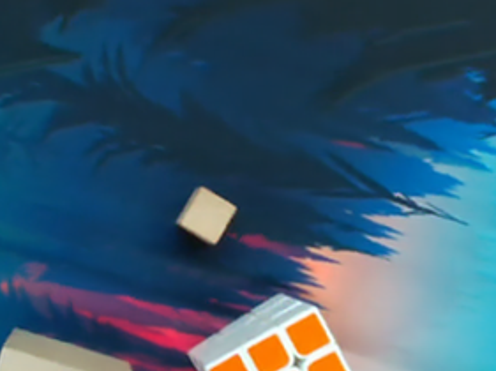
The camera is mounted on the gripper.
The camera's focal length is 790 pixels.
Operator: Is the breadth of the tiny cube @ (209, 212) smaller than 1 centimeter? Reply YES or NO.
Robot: NO
